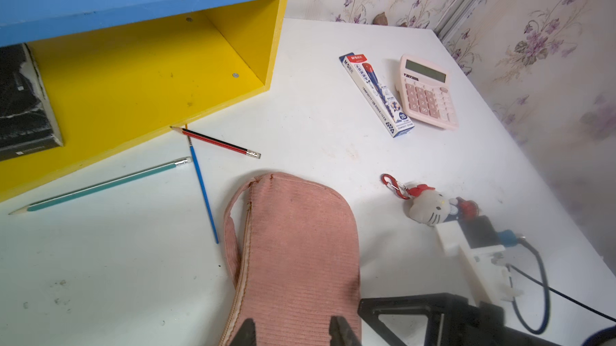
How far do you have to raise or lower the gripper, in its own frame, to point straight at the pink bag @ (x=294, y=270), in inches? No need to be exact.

It's 4 in down.

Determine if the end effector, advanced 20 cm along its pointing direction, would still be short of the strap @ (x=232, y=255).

Nope

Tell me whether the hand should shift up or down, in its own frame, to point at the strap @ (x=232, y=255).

You'd move down.

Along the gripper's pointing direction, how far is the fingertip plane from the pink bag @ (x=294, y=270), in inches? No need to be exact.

Approx. 5 in.

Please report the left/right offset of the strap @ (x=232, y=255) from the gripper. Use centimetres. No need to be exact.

7 cm left or so.

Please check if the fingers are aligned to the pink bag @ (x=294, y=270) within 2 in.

Nope

